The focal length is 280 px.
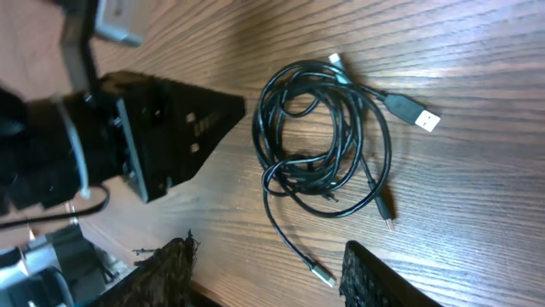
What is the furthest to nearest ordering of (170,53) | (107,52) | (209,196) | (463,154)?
(107,52) → (209,196) → (170,53) → (463,154)

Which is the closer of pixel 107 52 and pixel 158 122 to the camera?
pixel 158 122

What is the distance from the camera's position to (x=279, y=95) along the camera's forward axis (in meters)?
0.259

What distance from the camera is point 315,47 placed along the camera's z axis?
9.68 inches

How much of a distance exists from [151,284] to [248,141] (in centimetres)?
26.9

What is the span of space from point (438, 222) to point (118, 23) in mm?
270

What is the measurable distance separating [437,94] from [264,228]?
24.6 cm

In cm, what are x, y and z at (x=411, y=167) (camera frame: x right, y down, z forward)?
(11.7, 1.3, 22.7)

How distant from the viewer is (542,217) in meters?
0.186

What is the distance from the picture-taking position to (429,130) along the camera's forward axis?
0.666 ft

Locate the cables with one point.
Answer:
(324,146)

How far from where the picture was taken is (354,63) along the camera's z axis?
0.230 m

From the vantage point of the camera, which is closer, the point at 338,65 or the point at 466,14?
the point at 466,14

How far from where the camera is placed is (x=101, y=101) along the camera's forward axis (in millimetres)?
161

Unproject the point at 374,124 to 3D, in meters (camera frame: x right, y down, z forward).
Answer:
(0.089, -0.023, 0.235)

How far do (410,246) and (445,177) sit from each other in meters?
0.073

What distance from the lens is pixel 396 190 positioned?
0.787 feet

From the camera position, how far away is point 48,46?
613 mm
